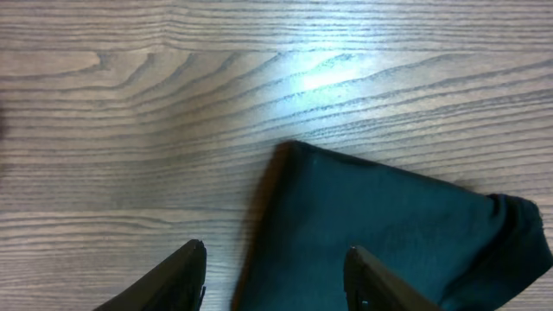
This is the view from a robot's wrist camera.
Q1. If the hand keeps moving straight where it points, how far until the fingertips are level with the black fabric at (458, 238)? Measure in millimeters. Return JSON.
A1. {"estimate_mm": 119}

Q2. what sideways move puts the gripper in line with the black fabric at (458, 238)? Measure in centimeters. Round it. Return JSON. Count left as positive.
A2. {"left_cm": -16}

